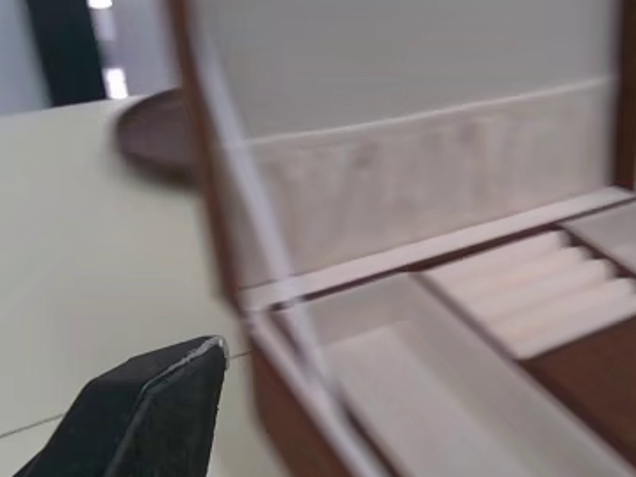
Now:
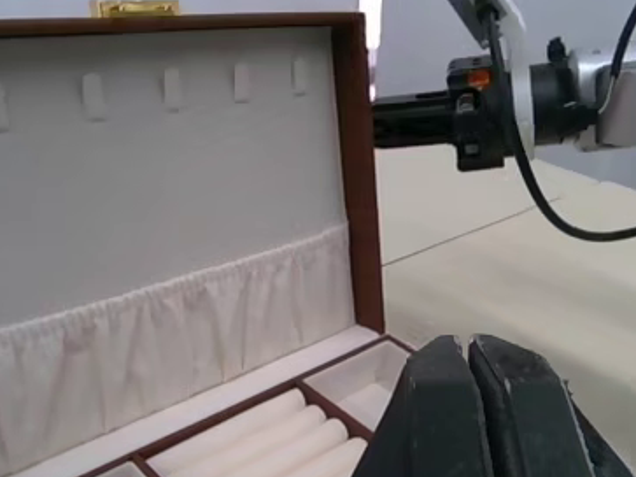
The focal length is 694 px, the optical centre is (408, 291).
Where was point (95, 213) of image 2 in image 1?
[390, 30]
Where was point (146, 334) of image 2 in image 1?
[422, 159]
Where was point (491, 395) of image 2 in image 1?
on the gripper
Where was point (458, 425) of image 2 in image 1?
on the gripper
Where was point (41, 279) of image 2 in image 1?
[340, 90]
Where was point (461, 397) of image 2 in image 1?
on the gripper
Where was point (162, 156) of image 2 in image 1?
out of view
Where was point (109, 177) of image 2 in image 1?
out of view
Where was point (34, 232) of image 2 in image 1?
[339, 42]
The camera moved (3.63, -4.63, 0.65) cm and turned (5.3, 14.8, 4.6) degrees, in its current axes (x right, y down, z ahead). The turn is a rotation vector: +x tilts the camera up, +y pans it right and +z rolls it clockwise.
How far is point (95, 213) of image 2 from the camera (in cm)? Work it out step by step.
Same point in image 1: (390, 30)
Lens distortion: small
Corrected for the turn = (390, 30) rotated by (-5.3, -14.8, -4.6) degrees = (190, 101)
Shift in y = 101 - 213 = -112 px
Pixels from centre = 101 - 291 = -190 px
Depth = (focal length * move down - pixels from centre * move ahead) / shift = (694 * (-4.63) - (-190) * 0.65) / (-112) = (-3213.22 - (-123.5)) / (-112) = -3089.72 / (-112) = 27.6 cm
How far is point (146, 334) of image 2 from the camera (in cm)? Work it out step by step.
Same point in image 1: (422, 159)
Lens distortion: small
Corrected for the turn = (422, 159) rotated by (-5.3, -14.8, -4.6) degrees = (232, 228)
Shift in y = 228 - 334 = -106 px
Pixels from centre = 228 - 291 = -63 px
Depth = (focal length * move down - pixels from centre * move ahead) / shift = (694 * (-4.63) - (-63) * 0.65) / (-106) = (-3213.22 - (-40.95)) / (-106) = -3172.27 / (-106) = 29.9 cm
